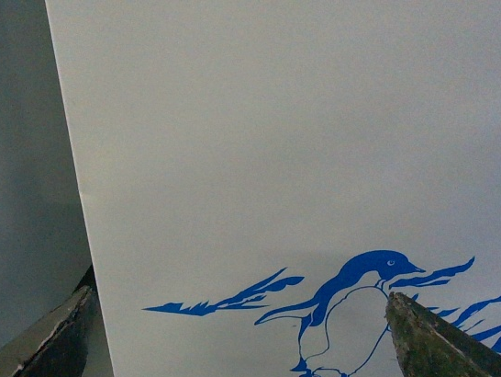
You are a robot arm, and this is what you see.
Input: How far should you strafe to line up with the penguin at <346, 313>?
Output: Right 8.3 centimeters
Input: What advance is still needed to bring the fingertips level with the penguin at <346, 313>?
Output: 10.3 centimeters
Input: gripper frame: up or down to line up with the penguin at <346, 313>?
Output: Down
